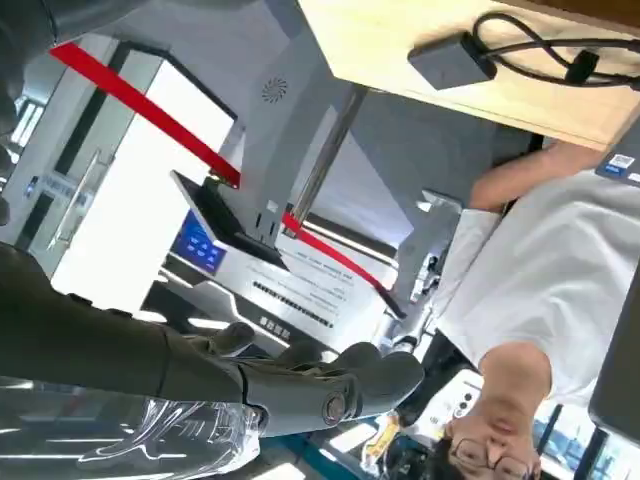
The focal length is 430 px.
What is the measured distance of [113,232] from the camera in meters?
3.285

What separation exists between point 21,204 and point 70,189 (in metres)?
0.547

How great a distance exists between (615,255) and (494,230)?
0.719 feet

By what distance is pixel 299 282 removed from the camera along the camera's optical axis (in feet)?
25.796

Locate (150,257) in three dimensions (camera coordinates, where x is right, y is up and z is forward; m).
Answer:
(-1.485, -0.155, 3.725)

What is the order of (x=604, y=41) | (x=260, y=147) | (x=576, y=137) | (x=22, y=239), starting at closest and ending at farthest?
(x=604, y=41) < (x=576, y=137) < (x=260, y=147) < (x=22, y=239)

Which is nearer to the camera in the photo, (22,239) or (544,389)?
(544,389)

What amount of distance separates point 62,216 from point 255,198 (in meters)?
2.422

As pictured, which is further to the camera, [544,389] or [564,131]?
[544,389]

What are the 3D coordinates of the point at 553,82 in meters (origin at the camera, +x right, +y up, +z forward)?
(0.203, 0.138, 0.385)

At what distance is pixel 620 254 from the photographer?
82.2cm

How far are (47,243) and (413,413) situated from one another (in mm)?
2815

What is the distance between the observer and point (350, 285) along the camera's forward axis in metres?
7.578

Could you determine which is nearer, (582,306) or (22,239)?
(582,306)

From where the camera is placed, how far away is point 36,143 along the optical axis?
341.5 centimetres

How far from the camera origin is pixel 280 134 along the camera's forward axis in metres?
1.409

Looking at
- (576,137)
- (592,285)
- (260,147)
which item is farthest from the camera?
(260,147)

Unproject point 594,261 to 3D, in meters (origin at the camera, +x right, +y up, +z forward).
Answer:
(0.523, -0.041, 0.842)

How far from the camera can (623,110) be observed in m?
0.393

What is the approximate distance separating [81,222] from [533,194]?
9.951 feet

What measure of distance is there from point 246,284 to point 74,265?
5.137 m

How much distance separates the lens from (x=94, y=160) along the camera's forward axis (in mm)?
3121

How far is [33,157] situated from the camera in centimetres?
339.6
